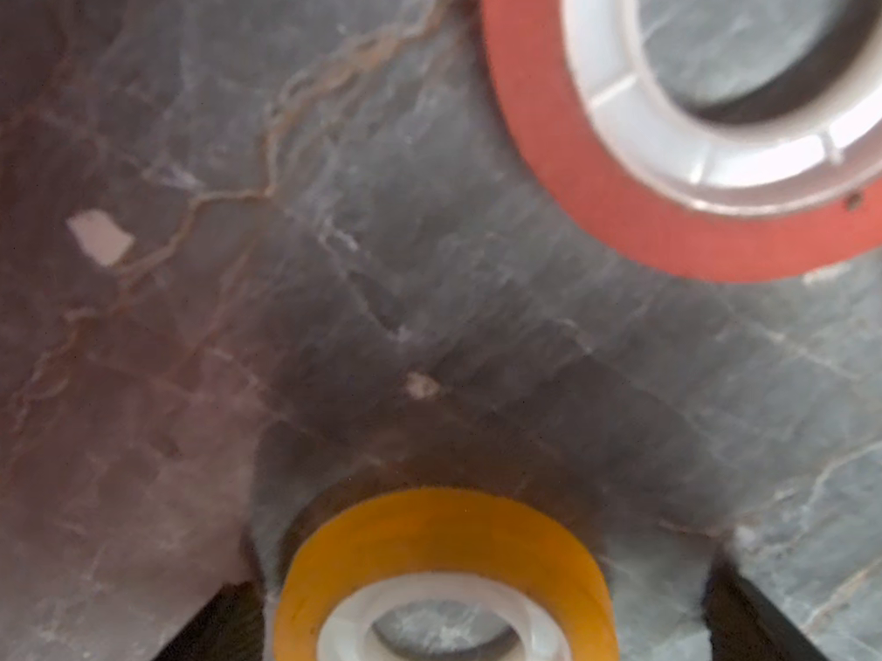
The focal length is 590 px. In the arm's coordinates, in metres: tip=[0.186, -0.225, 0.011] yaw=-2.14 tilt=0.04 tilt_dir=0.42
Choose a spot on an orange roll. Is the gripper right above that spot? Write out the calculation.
Orange roll: pixel (440, 554)
Where the gripper would land: (485, 596)
Gap right in the image ≈ -0.005 m
Gap up in the image ≈ 0.018 m
Image right, in the arm's axes = (cos(yaw), sin(yaw)) = (cos(-2.14), sin(-2.14)) = (-0.539, -0.842)
Image up, in the arm's axes = (-sin(yaw), cos(yaw)) = (0.842, -0.539)
Move = gap right × image right + gap up × image up = -0.005 × (-0.539, -0.842) + 0.018 × (0.842, -0.539) = (0.018, -0.005) m
New position = tip + move = (0.186, -0.225) + (0.018, -0.005) = (0.204, -0.230) m
Distance to move = √(0.018² + (-0.005)²) = 0.019 m
Lined up (within 0.02 m)? 0.019 < 0.02, so yes
